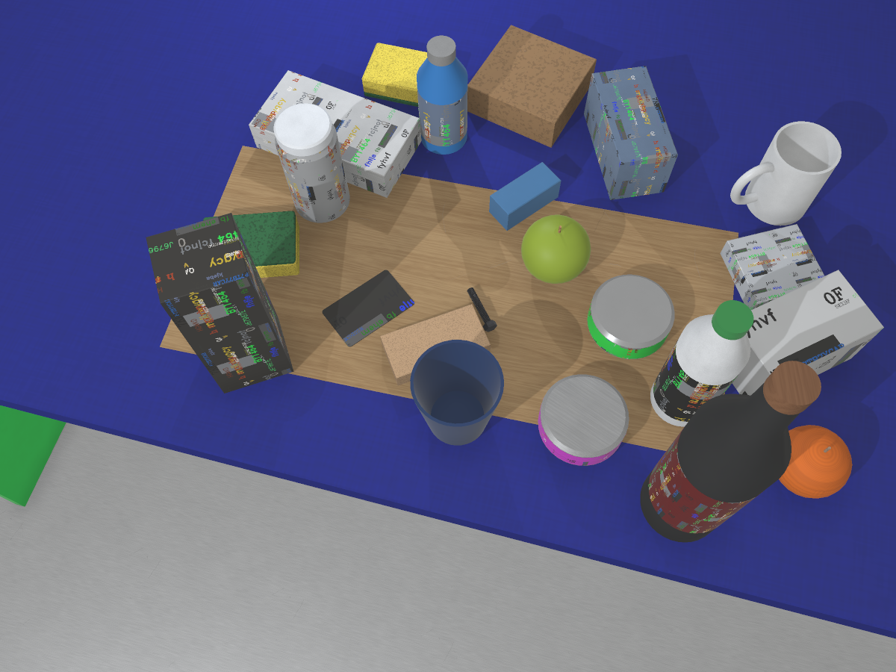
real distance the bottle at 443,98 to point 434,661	106.2 cm
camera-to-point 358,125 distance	93.1 cm
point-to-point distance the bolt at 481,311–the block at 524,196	14.0 cm
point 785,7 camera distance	105.7 cm
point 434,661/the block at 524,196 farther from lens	Point 434,661
